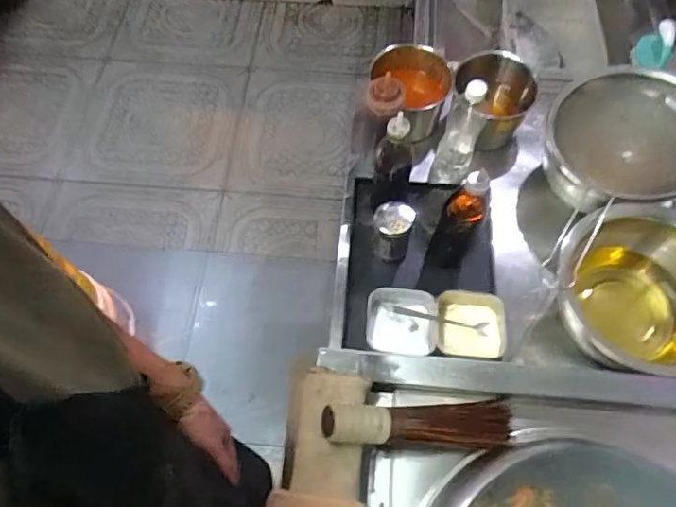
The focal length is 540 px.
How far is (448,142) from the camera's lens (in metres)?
0.957

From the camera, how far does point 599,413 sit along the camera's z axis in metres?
0.788

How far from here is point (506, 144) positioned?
3.374ft

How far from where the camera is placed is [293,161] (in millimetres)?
1948

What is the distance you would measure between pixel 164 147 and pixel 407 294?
4.651ft

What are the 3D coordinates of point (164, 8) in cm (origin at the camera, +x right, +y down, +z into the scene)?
(-65.7, -92.8, 204.9)

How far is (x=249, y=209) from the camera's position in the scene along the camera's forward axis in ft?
6.055

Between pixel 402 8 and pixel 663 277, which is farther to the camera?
pixel 402 8

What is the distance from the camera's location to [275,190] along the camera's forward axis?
6.192 ft

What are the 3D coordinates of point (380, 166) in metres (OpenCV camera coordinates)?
(0.067, -0.136, 0.848)

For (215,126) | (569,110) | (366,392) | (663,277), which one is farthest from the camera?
(215,126)

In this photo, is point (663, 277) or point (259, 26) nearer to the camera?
point (663, 277)

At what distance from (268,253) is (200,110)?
26.23 inches

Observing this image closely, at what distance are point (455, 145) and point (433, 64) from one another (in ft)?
0.519

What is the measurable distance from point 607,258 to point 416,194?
13.33 inches

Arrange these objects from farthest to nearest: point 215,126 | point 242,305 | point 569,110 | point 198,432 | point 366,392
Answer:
point 215,126
point 242,305
point 569,110
point 366,392
point 198,432

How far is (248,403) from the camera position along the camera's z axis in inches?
61.27

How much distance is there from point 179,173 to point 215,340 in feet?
2.130

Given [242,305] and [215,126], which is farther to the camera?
[215,126]

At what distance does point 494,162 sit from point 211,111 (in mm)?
1324

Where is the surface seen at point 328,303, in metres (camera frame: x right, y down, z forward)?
(-0.030, 0.157, 1.714)

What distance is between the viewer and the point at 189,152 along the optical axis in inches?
77.36

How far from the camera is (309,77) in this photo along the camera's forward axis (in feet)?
6.696
